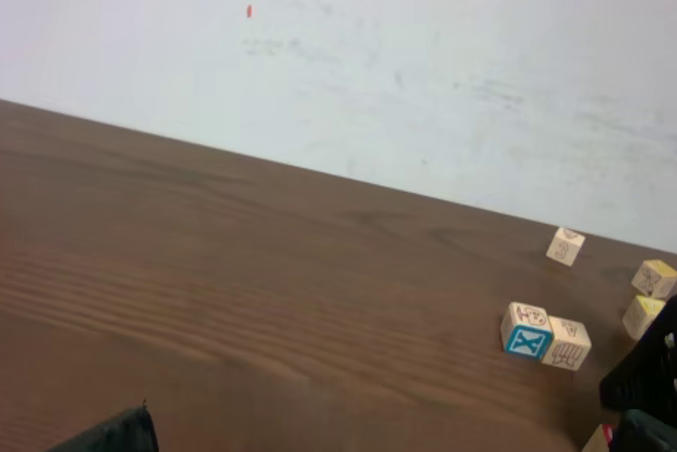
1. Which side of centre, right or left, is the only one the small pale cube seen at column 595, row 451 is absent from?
Left.
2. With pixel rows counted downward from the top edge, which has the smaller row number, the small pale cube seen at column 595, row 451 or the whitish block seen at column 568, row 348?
The whitish block.
